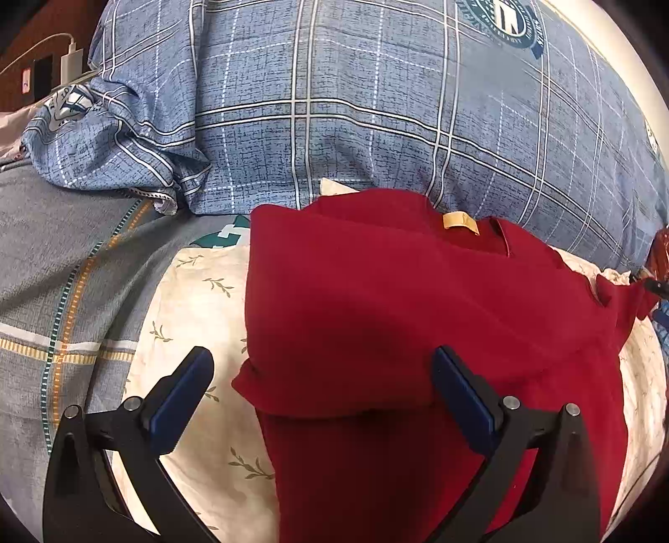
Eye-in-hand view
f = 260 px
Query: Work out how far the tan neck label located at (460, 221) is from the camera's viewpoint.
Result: Approximately 0.240 m.
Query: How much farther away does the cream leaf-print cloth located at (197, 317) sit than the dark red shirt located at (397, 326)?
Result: Approximately 0.022 m.
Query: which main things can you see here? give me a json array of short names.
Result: ["red garment", "blue plaid pillow", "cream leaf-print cloth", "grey bedcover", "gripper fingers", "white plug with cable"]
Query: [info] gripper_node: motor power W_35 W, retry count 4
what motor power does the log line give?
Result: W_35 W
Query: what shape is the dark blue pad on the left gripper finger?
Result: a flat, slanted rectangle
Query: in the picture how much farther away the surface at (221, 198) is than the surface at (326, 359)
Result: Approximately 0.130 m.
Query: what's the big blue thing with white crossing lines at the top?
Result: it looks like a plaid pillow.
